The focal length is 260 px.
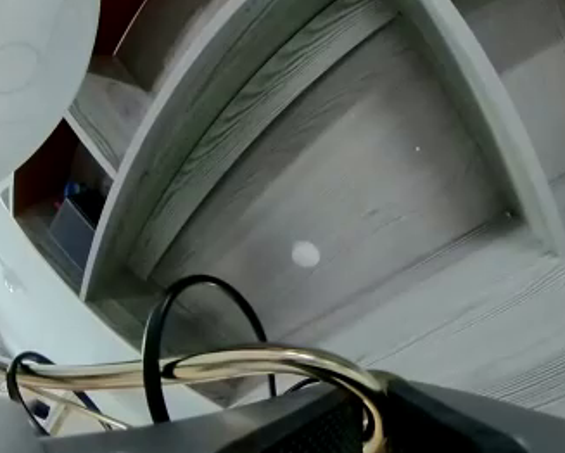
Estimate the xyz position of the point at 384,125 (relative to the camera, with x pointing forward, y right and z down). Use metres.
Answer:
(0.282, 0.112, -0.121)

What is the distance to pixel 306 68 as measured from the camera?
0.269m

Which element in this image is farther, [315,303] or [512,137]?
[315,303]

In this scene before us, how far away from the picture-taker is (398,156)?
0.954 ft

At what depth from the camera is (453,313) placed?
0.711 feet

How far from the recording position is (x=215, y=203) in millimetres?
417

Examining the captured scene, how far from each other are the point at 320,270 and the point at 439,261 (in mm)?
186

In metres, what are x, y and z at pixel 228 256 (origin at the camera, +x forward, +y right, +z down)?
(0.461, -0.092, 0.050)

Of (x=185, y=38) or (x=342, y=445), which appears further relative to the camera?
(x=185, y=38)

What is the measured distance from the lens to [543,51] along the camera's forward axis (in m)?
0.169

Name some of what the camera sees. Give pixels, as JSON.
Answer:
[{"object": "black cable", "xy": [156, 355]}]

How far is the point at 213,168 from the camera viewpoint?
1.192ft

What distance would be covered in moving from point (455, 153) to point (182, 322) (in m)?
0.565

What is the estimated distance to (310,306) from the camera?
1.486ft

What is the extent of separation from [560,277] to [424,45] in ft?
0.866

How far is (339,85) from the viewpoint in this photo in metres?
0.280

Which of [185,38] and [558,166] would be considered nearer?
[558,166]

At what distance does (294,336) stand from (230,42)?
44.9 centimetres
